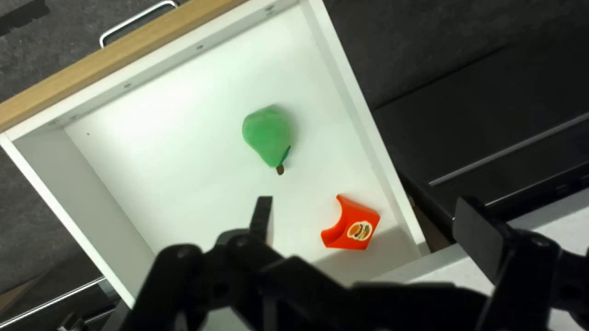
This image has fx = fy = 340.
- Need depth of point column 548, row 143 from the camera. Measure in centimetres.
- 48.6 centimetres
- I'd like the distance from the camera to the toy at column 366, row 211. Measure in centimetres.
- 51.5 centimetres
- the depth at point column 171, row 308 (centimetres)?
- 8.4 centimetres
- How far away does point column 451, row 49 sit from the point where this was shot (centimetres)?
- 112.2 centimetres
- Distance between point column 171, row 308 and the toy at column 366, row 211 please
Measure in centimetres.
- 45.4 centimetres
